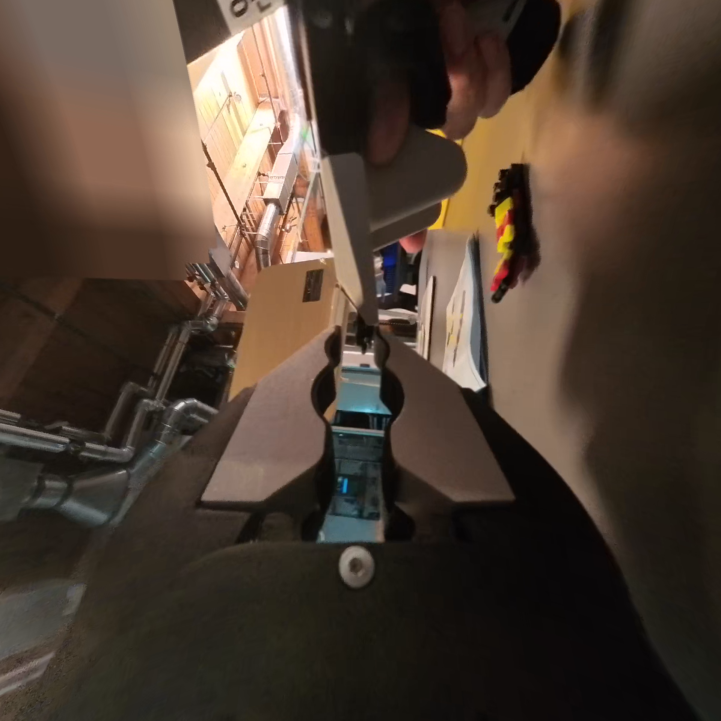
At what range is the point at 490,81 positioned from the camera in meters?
0.135

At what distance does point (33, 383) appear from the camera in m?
2.257

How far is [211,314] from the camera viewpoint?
10.451ft

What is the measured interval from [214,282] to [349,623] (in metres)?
3.467

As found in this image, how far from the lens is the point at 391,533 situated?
0.148m

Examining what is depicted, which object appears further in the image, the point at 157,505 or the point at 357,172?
the point at 357,172

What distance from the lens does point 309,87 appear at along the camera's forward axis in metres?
0.114

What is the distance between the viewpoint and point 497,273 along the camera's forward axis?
15.2cm

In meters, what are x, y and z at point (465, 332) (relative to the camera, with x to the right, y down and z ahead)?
(0.080, -0.021, 0.231)

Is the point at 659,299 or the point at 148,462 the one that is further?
the point at 148,462

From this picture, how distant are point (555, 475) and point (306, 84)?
6.60 inches

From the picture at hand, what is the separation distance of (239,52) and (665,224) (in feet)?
22.635

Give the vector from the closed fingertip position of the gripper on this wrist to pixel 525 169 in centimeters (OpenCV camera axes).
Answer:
(8.7, -8.6, 0.8)

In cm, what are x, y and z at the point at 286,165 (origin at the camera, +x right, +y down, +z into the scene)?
(-121.5, -321.8, 497.9)

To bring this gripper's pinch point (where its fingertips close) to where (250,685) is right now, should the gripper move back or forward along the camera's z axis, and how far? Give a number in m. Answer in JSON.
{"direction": "back", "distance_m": 0.113}

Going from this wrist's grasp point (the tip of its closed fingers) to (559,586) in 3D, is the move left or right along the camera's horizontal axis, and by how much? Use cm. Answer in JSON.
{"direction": "right", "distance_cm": 3.4}

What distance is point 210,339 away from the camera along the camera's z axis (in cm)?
368.1

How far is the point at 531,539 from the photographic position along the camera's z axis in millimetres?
58

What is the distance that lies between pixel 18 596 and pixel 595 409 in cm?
291.7

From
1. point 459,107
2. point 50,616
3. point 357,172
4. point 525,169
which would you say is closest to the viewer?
point 357,172

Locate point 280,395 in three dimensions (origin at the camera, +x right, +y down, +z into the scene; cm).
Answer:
(-2.4, 1.1, 9.2)

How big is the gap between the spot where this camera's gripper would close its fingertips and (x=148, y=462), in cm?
317.0

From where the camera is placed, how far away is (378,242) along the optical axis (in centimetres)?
15.8

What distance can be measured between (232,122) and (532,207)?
6099 mm

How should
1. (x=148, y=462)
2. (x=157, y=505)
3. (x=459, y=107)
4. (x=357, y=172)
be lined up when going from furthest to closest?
(x=148, y=462)
(x=459, y=107)
(x=357, y=172)
(x=157, y=505)

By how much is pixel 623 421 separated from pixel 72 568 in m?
3.839

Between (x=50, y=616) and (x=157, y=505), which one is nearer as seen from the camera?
(x=157, y=505)
